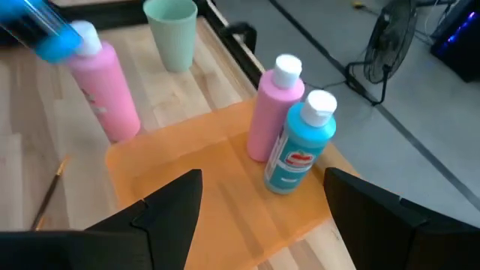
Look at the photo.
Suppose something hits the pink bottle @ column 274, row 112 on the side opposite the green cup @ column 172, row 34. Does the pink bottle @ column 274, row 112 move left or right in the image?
left
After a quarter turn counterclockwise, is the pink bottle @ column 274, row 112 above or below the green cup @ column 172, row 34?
above
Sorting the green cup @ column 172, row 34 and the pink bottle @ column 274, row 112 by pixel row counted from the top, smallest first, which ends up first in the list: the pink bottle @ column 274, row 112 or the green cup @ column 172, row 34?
the green cup
